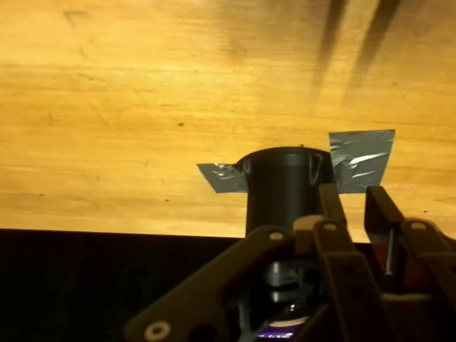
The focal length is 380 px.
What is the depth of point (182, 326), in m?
0.081
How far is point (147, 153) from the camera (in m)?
0.319
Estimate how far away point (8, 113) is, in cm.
26.7
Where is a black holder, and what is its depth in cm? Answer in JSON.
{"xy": [282, 187], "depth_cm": 30.1}
